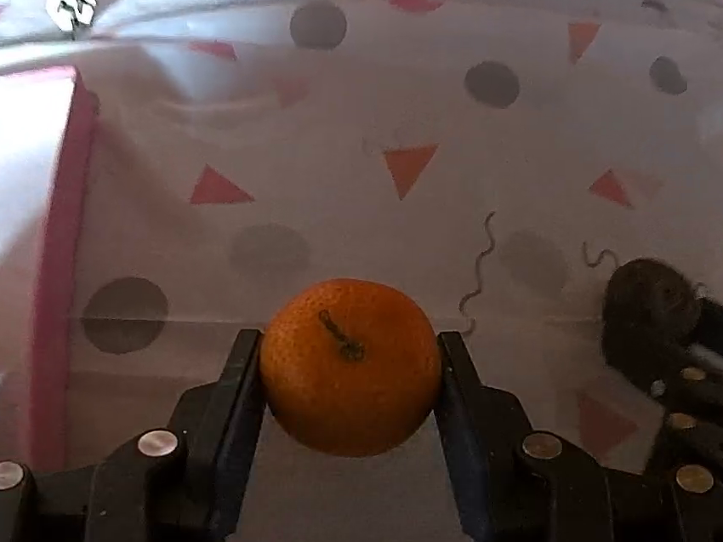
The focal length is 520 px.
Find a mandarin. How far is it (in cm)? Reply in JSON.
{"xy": [350, 367], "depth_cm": 9.6}
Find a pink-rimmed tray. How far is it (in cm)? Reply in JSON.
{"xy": [67, 226], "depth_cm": 16.9}
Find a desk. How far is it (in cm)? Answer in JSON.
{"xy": [352, 141], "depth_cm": 23.8}
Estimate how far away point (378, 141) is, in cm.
24.0
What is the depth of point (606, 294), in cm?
17.7
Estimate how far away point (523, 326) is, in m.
0.18
